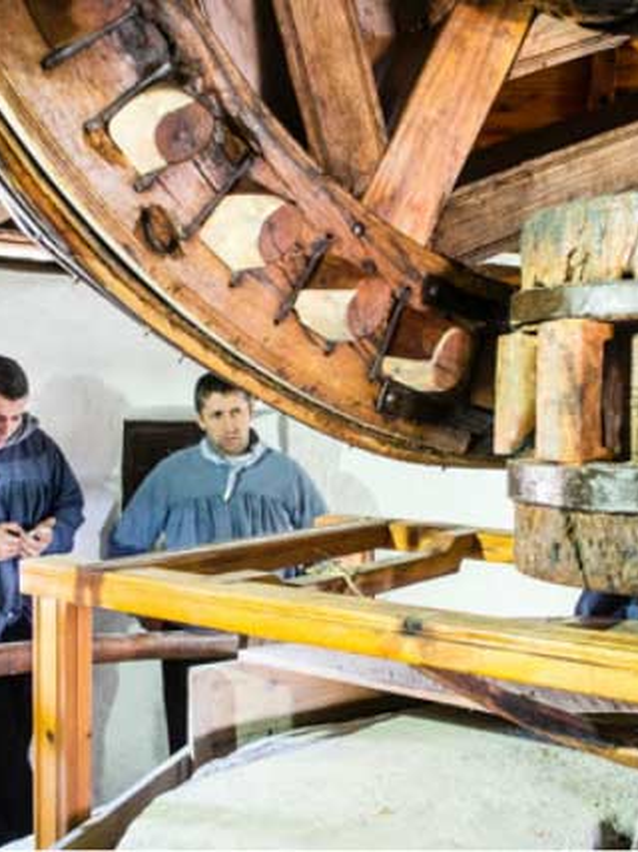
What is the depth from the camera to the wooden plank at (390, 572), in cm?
184.5
